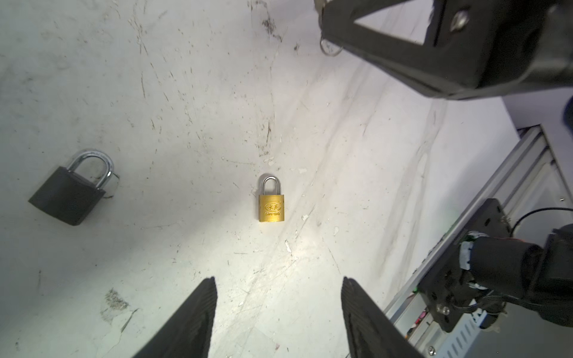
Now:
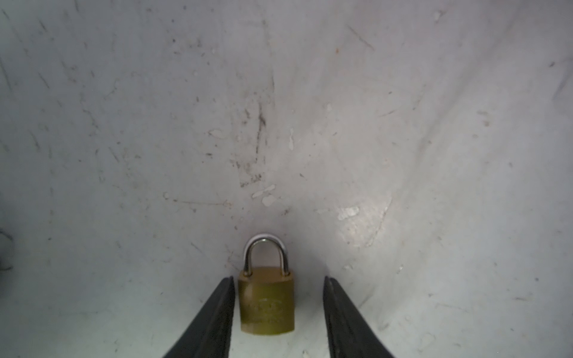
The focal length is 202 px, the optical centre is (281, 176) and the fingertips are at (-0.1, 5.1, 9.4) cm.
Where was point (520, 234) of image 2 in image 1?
[361, 182]
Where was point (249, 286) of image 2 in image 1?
[265, 198]
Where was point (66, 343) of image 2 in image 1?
[141, 249]
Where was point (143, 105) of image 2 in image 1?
[217, 115]
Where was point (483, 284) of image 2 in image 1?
[352, 203]
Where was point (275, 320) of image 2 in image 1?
[276, 213]
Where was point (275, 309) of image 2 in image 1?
[276, 208]
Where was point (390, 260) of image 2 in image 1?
[319, 192]
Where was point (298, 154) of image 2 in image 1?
[283, 144]
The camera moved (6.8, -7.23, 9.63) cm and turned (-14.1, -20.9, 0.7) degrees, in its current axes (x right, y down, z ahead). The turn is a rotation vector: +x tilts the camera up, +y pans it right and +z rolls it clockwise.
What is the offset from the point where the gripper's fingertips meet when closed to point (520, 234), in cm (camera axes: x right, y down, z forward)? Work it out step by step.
In image 1: (361, 182)
Lens distortion: small
Corrected for the turn = (361, 182) rotated by (14.1, 20.9, -0.7) degrees = (470, 124)
Parallax in y = 124 - 234 = -110 px
Pixels from centre = 124 - 176 = -52 px
Depth = (focal length × move down - pixels from centre × move ahead) / parallax = (202 × (-7.23) - (-52) × 9.63) / (-110) = (-1460.46 - (-500.76)) / (-110) = -959.7 / (-110) = 8.7 cm
Right of the camera ≈ 10.4 cm
Down from the camera ≈ 2.3 cm
From the fingertips = (right, down, depth) - fingertips = (10.4, 2.3, 8.7) - (-0.1, 5.1, 9.4) = (10.5, -2.8, -0.7) cm
Between the fingers? no
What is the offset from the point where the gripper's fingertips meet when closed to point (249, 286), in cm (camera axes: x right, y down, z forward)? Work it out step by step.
In image 1: (265, 198)
Lens distortion: small
Corrected for the turn = (265, 198) rotated by (14.1, 20.9, -0.7) degrees = (341, 147)
Parallax in y = 147 - 286 = -139 px
Pixels from centre = 147 - 176 = -29 px
Depth = (focal length × move down - pixels from centre × move ahead) / parallax = (202 × (-7.23) - (-29) × 9.63) / (-139) = (-1460.46 - (-279.27)) / (-139) = -1181.19 / (-139) = 8.5 cm
Right of the camera ≈ -1.3 cm
Down from the camera ≈ 4.4 cm
From the fingertips = (right, down, depth) - fingertips = (-1.3, 4.4, 8.5) - (-0.1, 5.1, 9.4) = (-1.2, -0.7, -0.9) cm
Between the fingers? maybe
